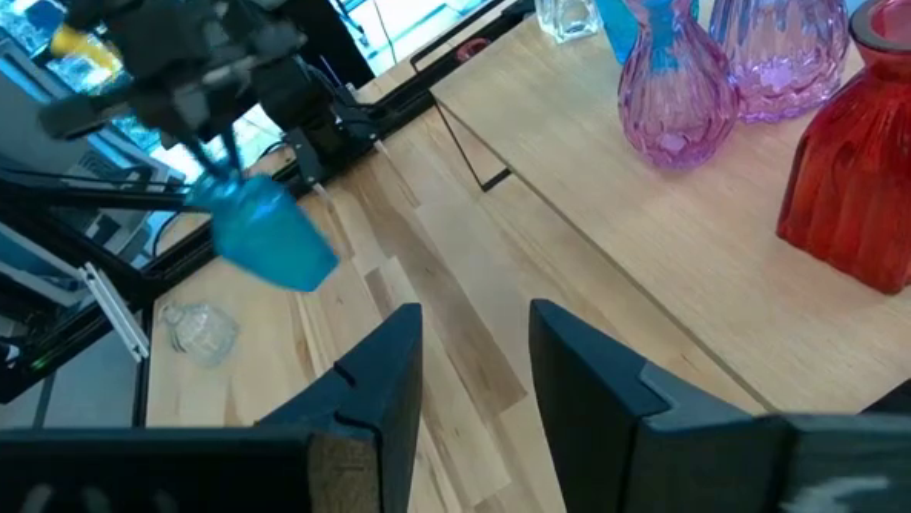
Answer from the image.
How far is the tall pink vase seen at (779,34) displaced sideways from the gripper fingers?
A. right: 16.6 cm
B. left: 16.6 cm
A
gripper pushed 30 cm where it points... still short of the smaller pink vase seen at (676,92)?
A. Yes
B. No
B
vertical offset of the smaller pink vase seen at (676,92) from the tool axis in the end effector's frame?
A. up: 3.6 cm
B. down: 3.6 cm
A
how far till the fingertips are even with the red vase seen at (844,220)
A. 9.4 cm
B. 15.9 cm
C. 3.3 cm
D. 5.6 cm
A
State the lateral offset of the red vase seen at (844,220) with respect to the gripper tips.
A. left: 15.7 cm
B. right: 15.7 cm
B
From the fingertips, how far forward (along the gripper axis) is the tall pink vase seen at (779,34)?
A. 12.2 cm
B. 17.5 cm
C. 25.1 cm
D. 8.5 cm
B
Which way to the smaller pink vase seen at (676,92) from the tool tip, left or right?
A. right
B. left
A
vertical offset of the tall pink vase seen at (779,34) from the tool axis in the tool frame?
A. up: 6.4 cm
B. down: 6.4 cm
A
